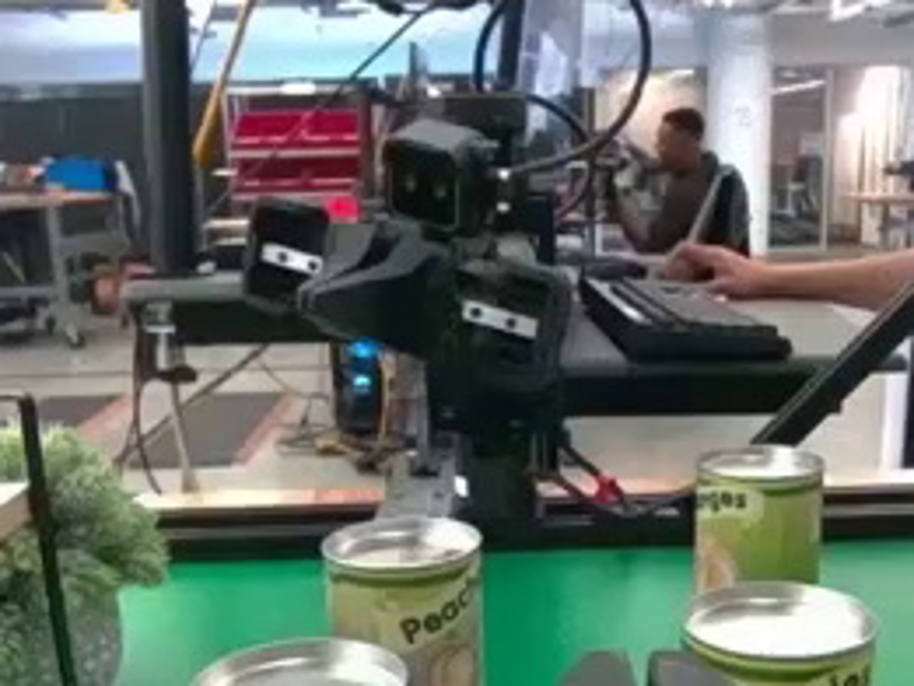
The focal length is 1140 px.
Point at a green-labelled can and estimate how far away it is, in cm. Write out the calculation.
Location: (754, 484)
Edges: (698, 518), (821, 518)
Size in pixels = 821 − 698 = 123 px
True size ≈ 6.3 cm
Distance from the camera = focal length × true size ÷ size in pixels = 1140 × 6.3 ÷ 123 = 58.4 cm
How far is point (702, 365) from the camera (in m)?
1.176
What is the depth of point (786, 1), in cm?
444.9
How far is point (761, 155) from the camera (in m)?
4.583
